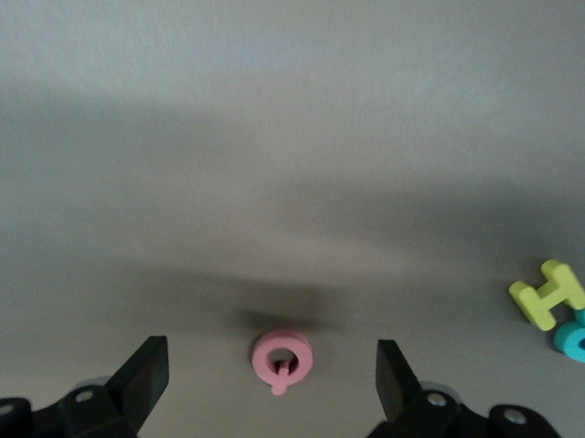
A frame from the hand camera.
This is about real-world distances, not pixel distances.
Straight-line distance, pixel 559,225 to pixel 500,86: 8.2 cm.
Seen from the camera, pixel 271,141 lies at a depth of 16.7 cm.
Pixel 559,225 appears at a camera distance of 18.6 cm.
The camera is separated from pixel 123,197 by 17.1 cm.
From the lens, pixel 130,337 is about 19.2 cm away.
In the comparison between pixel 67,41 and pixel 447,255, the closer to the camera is pixel 67,41.
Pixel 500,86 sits 16.4 cm from the camera.
